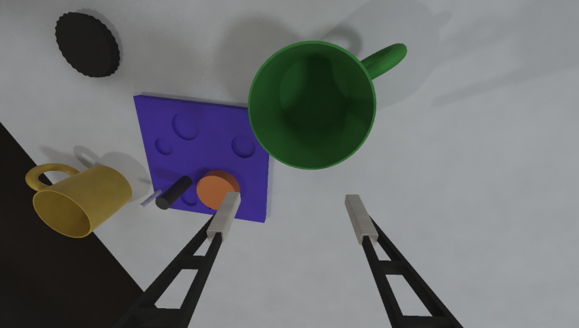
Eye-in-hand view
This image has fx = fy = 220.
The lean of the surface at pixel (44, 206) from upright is 0°.
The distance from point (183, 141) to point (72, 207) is 19 cm.
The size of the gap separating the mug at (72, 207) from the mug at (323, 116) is 24 cm.
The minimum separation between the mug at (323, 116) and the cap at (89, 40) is 17 cm.
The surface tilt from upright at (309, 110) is 90°.
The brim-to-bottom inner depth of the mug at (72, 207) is 6 cm.
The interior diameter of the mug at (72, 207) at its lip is 7 cm.
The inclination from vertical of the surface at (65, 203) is 1°.
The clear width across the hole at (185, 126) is 3 cm.
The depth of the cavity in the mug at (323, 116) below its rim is 8 cm.
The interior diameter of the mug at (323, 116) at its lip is 8 cm.
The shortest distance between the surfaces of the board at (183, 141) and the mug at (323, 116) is 1 cm.
